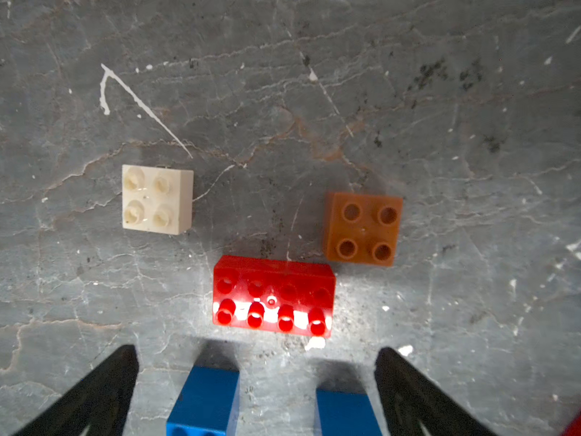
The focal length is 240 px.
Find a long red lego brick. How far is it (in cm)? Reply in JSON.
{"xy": [273, 295], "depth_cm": 12.7}
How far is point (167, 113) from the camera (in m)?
0.138
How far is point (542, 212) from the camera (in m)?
0.124
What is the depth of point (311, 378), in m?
0.153
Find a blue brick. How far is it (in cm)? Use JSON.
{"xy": [346, 416], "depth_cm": 13.7}
